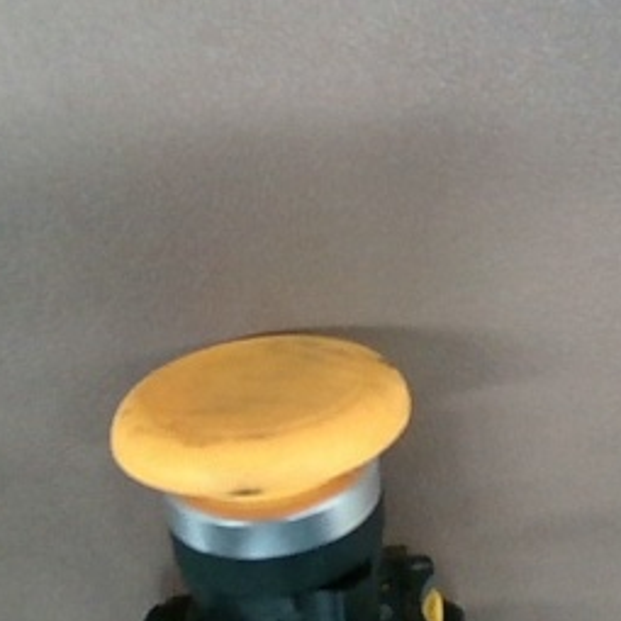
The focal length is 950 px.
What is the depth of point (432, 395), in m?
0.145
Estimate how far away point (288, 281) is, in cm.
14.0
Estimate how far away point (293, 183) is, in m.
0.136
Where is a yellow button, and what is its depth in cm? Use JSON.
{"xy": [252, 427], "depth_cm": 11.7}
